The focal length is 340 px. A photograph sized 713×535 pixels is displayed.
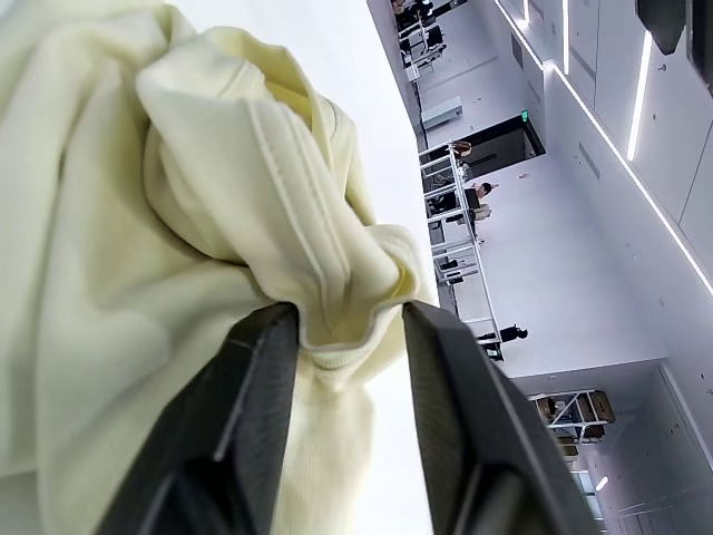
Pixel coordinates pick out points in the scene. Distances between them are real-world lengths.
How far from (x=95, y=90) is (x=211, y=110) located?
1.19 inches

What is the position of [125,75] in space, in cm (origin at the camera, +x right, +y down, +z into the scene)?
(-5.9, -5.4, 8.6)

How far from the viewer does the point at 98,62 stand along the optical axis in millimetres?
81

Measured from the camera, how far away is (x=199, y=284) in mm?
91

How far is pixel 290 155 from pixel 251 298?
4.2cm

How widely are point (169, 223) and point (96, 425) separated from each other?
51 mm

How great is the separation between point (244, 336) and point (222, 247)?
0.03 m

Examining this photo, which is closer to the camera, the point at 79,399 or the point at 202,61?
the point at 79,399

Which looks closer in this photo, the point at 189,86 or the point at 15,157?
the point at 15,157

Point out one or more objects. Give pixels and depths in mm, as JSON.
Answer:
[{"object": "pale yellow T-shirt", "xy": [135, 223], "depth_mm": 88}]

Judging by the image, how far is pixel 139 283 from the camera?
0.283ft

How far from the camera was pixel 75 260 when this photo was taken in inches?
2.90

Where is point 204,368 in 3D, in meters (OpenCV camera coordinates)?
(-0.029, 0.016, 0.064)

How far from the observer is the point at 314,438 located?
0.12m

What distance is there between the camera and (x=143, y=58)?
0.293ft

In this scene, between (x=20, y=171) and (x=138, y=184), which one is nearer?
(x=20, y=171)

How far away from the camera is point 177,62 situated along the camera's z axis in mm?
88

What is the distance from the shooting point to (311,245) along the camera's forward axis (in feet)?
0.28
